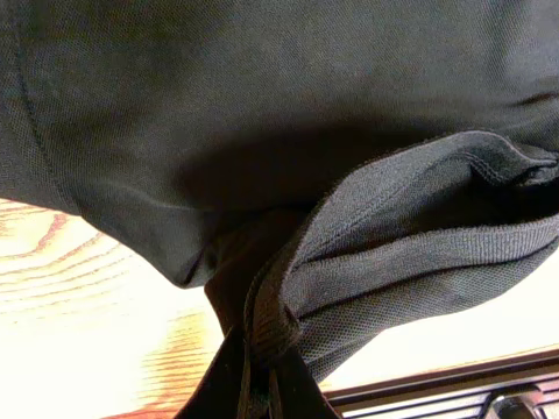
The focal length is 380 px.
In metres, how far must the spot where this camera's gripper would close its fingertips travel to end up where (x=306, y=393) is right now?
0.036

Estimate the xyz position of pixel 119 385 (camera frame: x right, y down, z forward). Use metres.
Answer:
(-0.117, 0.128, 0.268)

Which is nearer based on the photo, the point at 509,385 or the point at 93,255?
the point at 93,255

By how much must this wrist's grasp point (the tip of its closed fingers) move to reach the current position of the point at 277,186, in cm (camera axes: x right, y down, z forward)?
(0.5, -4.6, 9.9)

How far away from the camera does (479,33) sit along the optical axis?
0.173 metres

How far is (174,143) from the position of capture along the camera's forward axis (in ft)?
0.570

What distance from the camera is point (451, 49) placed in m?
0.175

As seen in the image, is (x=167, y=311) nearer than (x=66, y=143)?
No

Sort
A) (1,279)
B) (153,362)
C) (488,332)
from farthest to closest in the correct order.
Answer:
(488,332), (153,362), (1,279)

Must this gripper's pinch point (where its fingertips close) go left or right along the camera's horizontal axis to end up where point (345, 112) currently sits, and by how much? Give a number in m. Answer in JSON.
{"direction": "right", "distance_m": 0.037}

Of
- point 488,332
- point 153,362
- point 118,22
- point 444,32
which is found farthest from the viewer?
point 488,332

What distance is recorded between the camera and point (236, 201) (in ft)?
0.636

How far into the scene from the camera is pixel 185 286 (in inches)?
8.39

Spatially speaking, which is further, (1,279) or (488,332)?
(488,332)

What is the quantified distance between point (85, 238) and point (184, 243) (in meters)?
0.053

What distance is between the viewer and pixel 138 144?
16.9 cm

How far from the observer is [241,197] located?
19.3cm

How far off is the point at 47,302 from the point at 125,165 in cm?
10.8

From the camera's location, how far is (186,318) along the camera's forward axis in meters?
0.241

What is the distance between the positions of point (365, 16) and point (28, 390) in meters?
0.311

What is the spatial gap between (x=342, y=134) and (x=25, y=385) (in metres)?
0.269

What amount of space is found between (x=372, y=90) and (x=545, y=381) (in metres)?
0.317

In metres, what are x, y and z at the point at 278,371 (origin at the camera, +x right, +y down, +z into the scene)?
(0.000, 0.029, 0.068)

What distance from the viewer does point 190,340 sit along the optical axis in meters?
0.254

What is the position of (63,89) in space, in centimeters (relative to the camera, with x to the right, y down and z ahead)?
(-9.1, -5.1, 15.4)

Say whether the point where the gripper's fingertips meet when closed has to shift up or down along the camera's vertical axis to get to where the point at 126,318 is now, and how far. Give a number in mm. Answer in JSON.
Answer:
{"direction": "down", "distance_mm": 35}

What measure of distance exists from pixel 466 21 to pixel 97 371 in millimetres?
299
